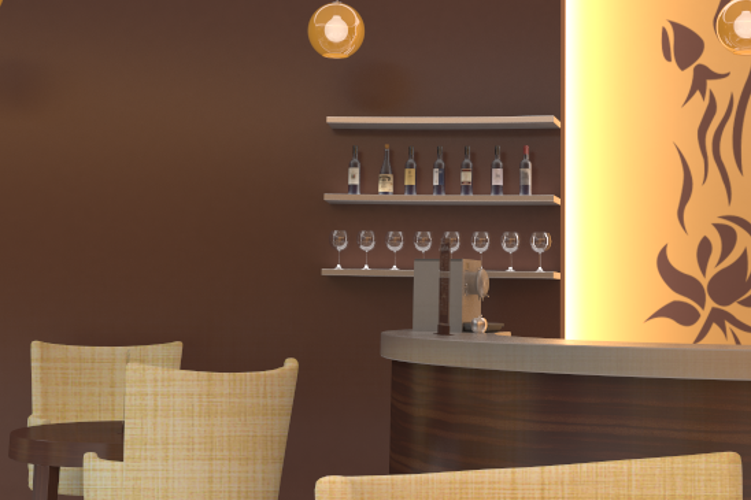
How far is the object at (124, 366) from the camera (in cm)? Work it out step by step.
Edge pixels: (127, 347), (124, 419)
Physical size ≈ 30.7 cm
Apparent size = √((127 − 124)² + (419 − 347)²) = 72 px
Focal length ≈ 1220 px
Distance from the camera = focal length × physical size / apparent size = 1220 × 30.7 / 72 = 520.2 cm
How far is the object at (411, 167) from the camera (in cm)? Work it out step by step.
Edge pixels: (410, 146), (410, 195)
Physical size ≈ 28.5 cm
Apparent size = 195 − 146 = 49 px
Distance from the camera = focal length × physical size / apparent size = 1220 × 28.5 / 49 = 709.6 cm
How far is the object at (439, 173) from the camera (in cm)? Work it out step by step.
Edge pixels: (439, 145), (439, 195)
Physical size ≈ 29.0 cm
Apparent size = 195 − 145 = 50 px
Distance from the camera = focal length × physical size / apparent size = 1220 × 29.0 / 50 = 707.6 cm
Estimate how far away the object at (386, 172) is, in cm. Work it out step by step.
Edge pixels: (385, 143), (385, 195)
Physical size ≈ 29.8 cm
Apparent size = 195 − 143 = 52 px
Distance from the camera = focal length × physical size / apparent size = 1220 × 29.8 / 52 = 699.2 cm
